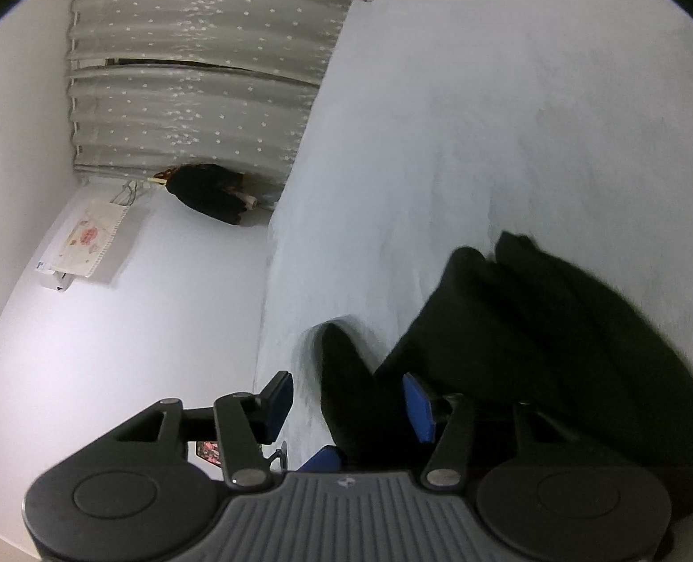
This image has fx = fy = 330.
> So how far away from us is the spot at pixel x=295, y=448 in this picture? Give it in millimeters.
480 mm
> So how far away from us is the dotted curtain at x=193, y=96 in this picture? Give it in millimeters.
2141 mm
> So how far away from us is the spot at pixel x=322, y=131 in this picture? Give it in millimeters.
824 mm
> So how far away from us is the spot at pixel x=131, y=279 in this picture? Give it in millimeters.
2192 mm
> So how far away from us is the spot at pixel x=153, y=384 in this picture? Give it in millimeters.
1828 mm
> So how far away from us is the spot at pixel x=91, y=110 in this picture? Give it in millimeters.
1989 mm
